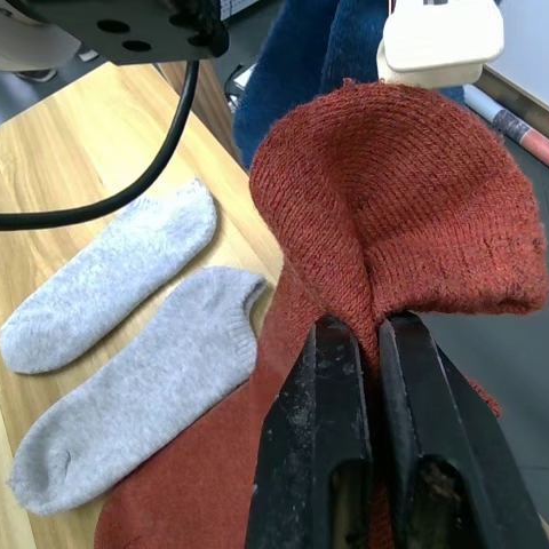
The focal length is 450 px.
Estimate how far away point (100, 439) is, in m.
0.267
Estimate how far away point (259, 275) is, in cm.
30.5
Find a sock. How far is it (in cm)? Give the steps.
Location: (143, 248)
Edge pixels: (10, 369), (206, 189)
Span in the image = sqrt((206 - 10)^2 + (369 - 189)^2) = 266 px
True span ≈ 18.3 cm
Depth = focal length * true span / span in the image = 450 * 18.3 / 266 = 31.0 cm
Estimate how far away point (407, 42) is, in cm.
9.5
